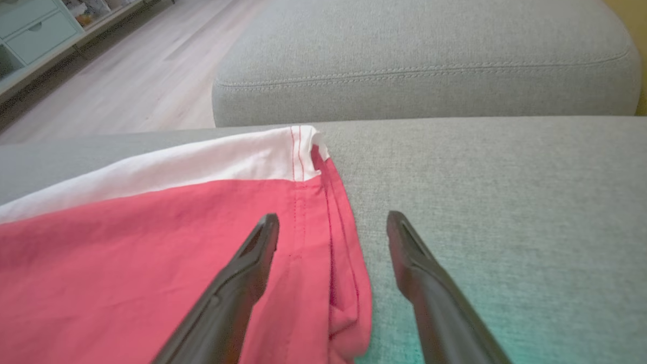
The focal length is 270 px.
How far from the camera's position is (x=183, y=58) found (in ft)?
4.816

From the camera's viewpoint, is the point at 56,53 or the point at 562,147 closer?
the point at 562,147

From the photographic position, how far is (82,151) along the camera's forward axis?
27.0 cm

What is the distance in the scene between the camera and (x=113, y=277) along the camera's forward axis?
126 mm

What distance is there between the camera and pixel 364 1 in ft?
1.270

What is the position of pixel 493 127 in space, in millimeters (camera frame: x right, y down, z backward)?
(113, -37, -176)

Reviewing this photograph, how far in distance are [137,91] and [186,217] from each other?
1521 mm

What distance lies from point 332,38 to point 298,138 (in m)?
0.258

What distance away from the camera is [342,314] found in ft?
0.323

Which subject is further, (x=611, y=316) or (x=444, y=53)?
(x=444, y=53)

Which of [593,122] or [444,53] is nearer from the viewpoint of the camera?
[593,122]

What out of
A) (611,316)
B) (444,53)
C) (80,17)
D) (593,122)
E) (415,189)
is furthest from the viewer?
(80,17)

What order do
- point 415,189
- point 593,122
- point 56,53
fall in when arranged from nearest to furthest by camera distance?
1. point 415,189
2. point 593,122
3. point 56,53

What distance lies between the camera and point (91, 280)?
0.126 m

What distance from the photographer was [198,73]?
1287 millimetres

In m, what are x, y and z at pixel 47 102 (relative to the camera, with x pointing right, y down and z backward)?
(-1.594, -0.462, -1.529)

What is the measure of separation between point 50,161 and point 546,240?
1.361 feet

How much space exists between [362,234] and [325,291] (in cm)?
3.5

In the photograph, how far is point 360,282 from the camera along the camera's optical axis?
0.108 m

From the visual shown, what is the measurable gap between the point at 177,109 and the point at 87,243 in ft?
3.685

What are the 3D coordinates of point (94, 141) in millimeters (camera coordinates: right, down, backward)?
(-243, -43, -284)

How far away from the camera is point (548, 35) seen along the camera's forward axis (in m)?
0.281

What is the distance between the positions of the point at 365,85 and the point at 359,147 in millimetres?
176
